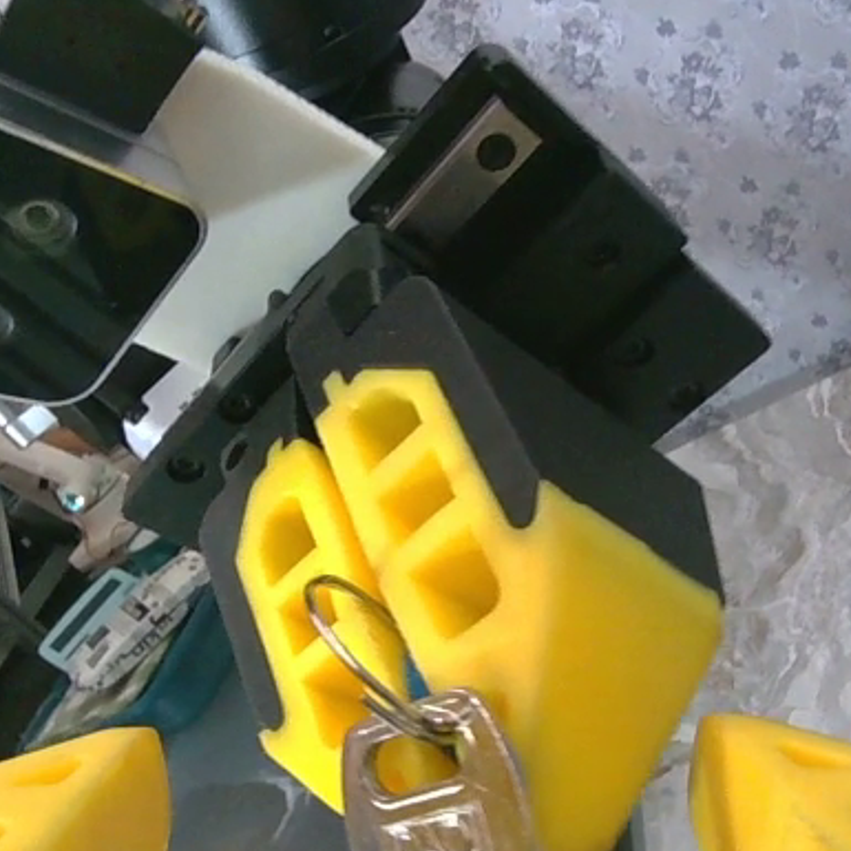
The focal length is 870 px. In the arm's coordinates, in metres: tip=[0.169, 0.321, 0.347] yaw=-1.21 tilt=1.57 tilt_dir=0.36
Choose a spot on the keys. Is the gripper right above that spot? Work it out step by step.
Keys: at (427, 843)
Going straight down, the gripper lands at: (428, 761)
Error right in the picture ≈ -0.001 m
Error up in the picture ≈ -0.010 m
Picture right, in the arm's axes = (cos(yaw), sin(yaw)) = (cos(-1.21), sin(-1.21)) = (0.353, -0.936)
Picture up, in the arm's axes = (-sin(yaw), cos(yaw)) = (0.936, 0.353)
Move = error right * picture right + error up * picture up = -0.001 * (0.353, -0.936) + (-0.010) * (0.936, 0.353) = (-0.010, -0.003) m
Target = tip + move = (0.169, 0.321) + (-0.010, -0.003) = (0.159, 0.318) m
Length of the move = sqrt((-0.010)^2 + (-0.003)^2) = 0.010 m
Lined up (within 0.02 m)? 0.010 < 0.02, so yes
